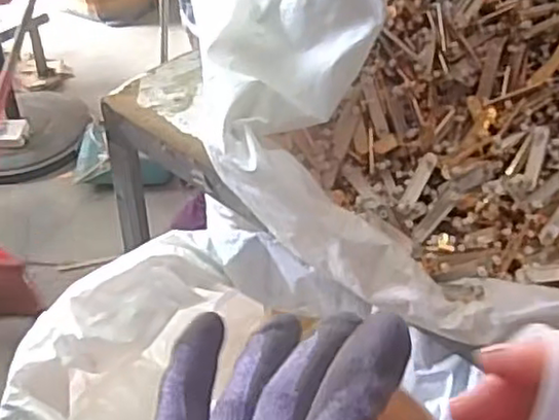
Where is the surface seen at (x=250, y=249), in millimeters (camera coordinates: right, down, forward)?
(-28, 35, 639)

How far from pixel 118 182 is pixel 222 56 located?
382mm

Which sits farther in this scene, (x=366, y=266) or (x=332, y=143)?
(x=332, y=143)

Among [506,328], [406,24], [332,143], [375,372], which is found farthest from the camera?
[406,24]

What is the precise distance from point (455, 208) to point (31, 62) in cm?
210.1

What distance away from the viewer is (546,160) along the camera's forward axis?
556 mm

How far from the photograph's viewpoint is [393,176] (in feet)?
1.764

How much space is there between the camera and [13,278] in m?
1.333

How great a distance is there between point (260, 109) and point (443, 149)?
169 millimetres

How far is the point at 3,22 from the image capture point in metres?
1.869

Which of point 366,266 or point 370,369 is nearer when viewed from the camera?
point 370,369

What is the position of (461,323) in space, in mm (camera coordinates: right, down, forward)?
(115, 70, 449)

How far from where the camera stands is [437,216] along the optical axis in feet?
1.706

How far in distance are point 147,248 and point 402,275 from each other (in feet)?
0.868

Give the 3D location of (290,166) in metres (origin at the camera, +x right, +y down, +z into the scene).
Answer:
(0.007, -0.029, 0.449)

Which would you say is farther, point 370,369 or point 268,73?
point 268,73

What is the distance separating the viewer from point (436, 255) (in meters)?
0.510

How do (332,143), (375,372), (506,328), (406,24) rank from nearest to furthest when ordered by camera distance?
(375,372), (506,328), (332,143), (406,24)

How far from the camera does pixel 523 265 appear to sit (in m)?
0.507

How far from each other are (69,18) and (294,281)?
219.1 centimetres

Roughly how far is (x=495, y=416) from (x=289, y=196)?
230 millimetres

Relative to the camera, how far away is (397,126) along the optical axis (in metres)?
0.556

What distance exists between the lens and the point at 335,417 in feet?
0.695
